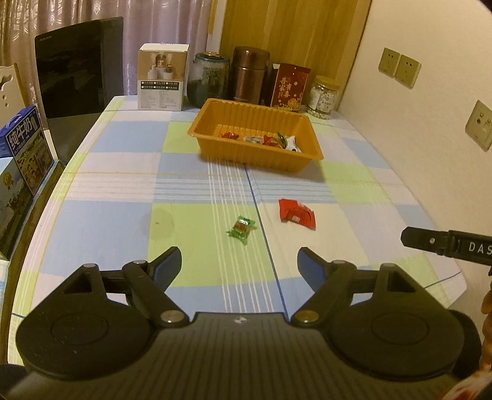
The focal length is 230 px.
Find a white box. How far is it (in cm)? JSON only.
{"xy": [161, 80], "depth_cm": 55.0}
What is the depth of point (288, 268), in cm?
32.2
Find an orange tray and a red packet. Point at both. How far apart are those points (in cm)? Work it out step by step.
Orange tray: at (215, 118), depth ≈ 58.6 cm
Red packet: at (297, 212), depth ≈ 37.8 cm
Difference in the image plane ≈ 28.3 cm
Depth difference = 58.6 − 37.8 = 20.8 cm
Total distance = √(difference in the image plane² + depth difference²) = √(28.3² + 20.8²) = 35.1 cm
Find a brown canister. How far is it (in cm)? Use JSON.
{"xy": [250, 78], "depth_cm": 62.5}
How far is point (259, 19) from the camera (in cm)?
57.2
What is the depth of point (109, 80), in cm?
70.6
